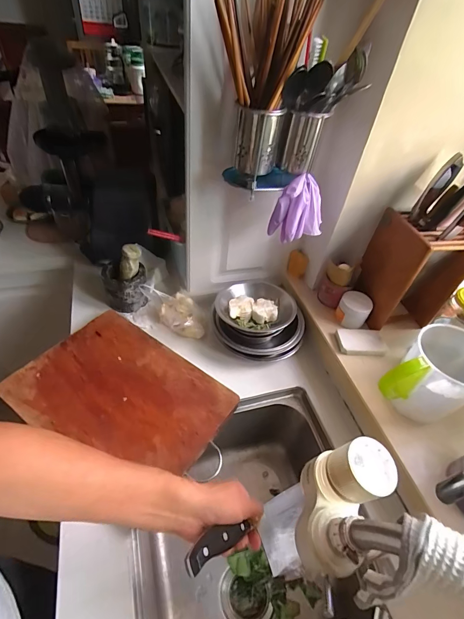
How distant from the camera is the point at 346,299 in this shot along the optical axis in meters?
0.728

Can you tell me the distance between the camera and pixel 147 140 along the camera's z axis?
111.3 centimetres

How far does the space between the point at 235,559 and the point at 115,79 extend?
2256 mm

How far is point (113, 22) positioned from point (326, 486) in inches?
92.83

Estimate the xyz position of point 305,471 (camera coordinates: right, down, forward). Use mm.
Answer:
(89, 196, 395)

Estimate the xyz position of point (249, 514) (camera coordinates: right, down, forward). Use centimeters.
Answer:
(2.1, 24.6, 39.2)

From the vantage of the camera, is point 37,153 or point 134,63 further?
point 134,63

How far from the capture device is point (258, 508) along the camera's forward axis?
394 mm

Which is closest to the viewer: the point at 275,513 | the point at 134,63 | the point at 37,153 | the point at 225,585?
the point at 275,513

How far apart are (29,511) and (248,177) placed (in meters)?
0.542

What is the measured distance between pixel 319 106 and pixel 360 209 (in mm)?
262

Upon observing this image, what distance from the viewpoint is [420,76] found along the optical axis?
54.1 cm

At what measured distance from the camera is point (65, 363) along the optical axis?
0.668 meters

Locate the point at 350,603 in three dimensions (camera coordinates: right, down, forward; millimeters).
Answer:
(211, 525, 582)

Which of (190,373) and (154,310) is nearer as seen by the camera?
(190,373)

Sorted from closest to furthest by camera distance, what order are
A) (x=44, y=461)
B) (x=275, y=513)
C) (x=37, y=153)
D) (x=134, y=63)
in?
1. (x=44, y=461)
2. (x=275, y=513)
3. (x=37, y=153)
4. (x=134, y=63)

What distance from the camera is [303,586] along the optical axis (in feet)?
2.141

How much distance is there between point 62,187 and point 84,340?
38.9 cm

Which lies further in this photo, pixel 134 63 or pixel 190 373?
pixel 134 63

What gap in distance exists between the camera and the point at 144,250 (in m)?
0.851

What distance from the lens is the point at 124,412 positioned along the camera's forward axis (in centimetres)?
61.0

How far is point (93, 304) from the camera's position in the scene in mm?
822

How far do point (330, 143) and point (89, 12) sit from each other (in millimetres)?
1949
